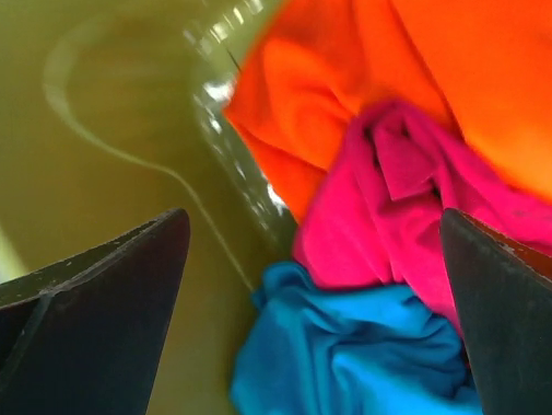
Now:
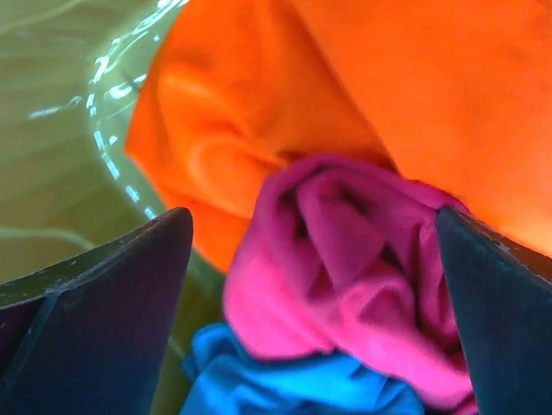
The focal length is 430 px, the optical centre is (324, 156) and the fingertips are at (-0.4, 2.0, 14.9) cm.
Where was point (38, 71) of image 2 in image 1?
[157, 44]
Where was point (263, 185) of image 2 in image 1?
[348, 129]
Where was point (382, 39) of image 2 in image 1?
[453, 21]
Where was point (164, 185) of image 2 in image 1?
[257, 139]
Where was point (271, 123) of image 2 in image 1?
[358, 83]
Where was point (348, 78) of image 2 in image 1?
[425, 47]
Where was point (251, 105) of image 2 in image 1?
[342, 69]
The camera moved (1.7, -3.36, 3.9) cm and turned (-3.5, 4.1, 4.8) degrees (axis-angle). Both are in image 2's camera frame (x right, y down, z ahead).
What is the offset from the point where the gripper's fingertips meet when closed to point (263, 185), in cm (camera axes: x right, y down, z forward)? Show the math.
In image 1: (348, 129)
Lens distortion: small
Without the rotation = (348, 129) rotated by (3.5, -4.1, -4.8) degrees = (314, 102)
Parallax in y = 102 - 185 = -83 px
Pixels from centre = 102 - 156 = -54 px
Depth = (focal length · move down - pixels from centre · move ahead) / parallax = (430 · (-3.36) - (-54) · 3.9) / (-83) = (-1444.8 - (-210.6)) / (-83) = -1234.2 / (-83) = 14.9 cm
Right of the camera = (x - centre x) · depth / focal length = (263 - 324) · 14.9 / 430 = -2.1 cm
Down from the camera = (y - centre y) · depth / focal length = (185 - 156) · 14.9 / 430 = 1.0 cm
Offset = (right, down, depth) - fingertips = (-2.1, 1.0, 14.9) - (-0.4, 2.0, 14.9) = (-1.7, -1.0, 0.0) cm
Between the fingers? maybe
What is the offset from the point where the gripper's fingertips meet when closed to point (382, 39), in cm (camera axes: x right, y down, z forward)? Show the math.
In image 1: (453, 21)
Lens distortion: small
Without the rotation = (453, 21) rotated by (3.5, -4.1, -4.8) degrees = (410, -15)
Parallax in y = -15 - 39 = -54 px
Pixels from centre = -15 - 156 = -171 px
Depth = (focal length · move down - pixels from centre · move ahead) / parallax = (430 · (-3.36) - (-171) · 3.9) / (-54) = (-1444.8 - (-666.9)) / (-54) = -777.9 / (-54) = 14.4 cm
Right of the camera = (x - centre x) · depth / focal length = (382 - 324) · 14.4 / 430 = 1.9 cm
Down from the camera = (y - centre y) · depth / focal length = (39 - 156) · 14.4 / 430 = -3.9 cm
Offset = (right, down, depth) - fingertips = (1.9, -3.9, 14.4) - (-0.4, 2.0, 14.9) = (2.3, -5.9, -0.5) cm
Between the fingers? no
